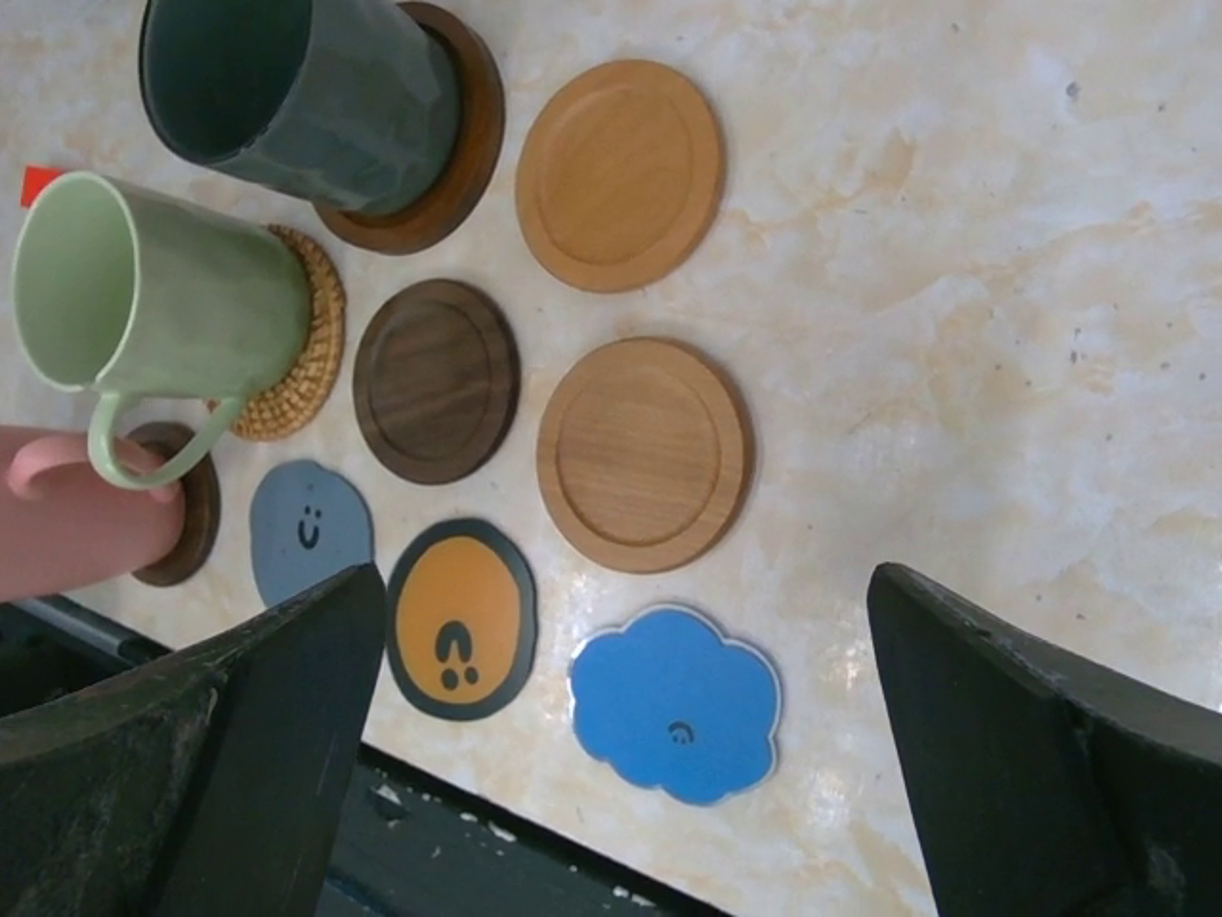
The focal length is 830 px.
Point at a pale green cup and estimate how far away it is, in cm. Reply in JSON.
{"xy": [161, 291], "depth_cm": 31.7}
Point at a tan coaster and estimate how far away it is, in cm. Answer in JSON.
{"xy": [621, 163], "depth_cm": 32.1}
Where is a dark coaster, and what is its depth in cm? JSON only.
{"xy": [436, 354], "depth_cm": 36.0}
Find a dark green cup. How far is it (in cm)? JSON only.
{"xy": [300, 96], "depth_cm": 27.5}
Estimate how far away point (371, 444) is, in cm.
37.6
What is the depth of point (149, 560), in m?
0.428
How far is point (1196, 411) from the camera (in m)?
0.243
